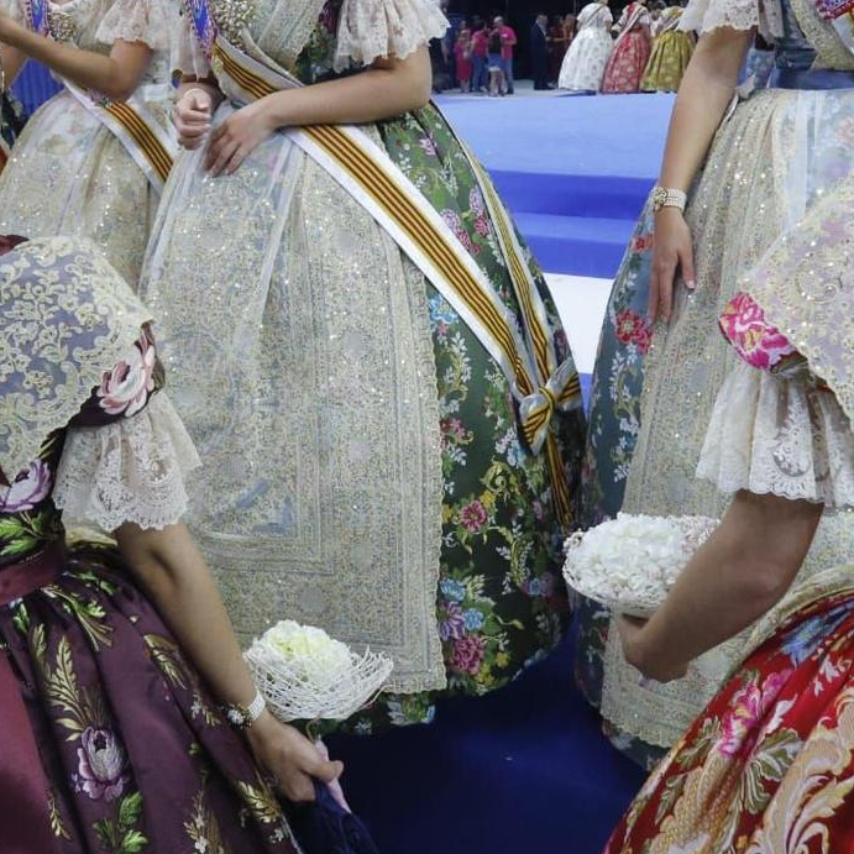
When you look at this picture and think about how far things are from the camera, which would you say is nearer, the puffed lace sleeve near <779, 423> or the woman in traditional fallera dress near <806, 92>? Answer in JSON.
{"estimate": "puffed lace sleeve"}
i need the depth for the white flower bouquet near <633, 559>
Answer in m. Answer in JSON.
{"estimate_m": 1.43}
So how far is the white flower bouquet near <633, 559> from the woman in traditional fallera dress near <806, 92>, in m? Answer in JSON.
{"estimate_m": 0.80}
